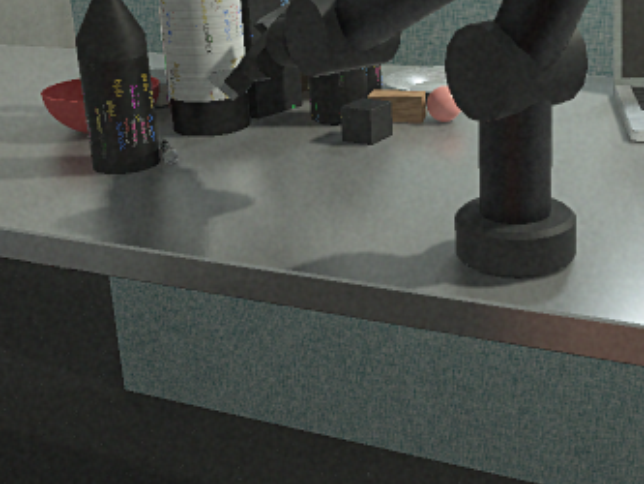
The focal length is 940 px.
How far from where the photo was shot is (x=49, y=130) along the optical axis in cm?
111.3

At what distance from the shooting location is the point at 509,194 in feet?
2.153

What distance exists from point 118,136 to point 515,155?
43.8cm

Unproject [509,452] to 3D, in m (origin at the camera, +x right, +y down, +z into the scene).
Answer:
(0.349, 0.386, 1.770)

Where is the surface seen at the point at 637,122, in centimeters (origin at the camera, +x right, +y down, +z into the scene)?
(32.9, -12.4, 96.0)

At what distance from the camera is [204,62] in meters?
1.019

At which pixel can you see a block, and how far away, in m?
(366, 121), 0.975 m

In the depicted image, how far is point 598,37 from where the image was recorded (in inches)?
55.50

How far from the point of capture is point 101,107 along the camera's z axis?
3.011 feet

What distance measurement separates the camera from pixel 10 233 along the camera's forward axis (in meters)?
0.822

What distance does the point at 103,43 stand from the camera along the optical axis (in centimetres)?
89.3

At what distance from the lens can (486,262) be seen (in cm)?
66.4
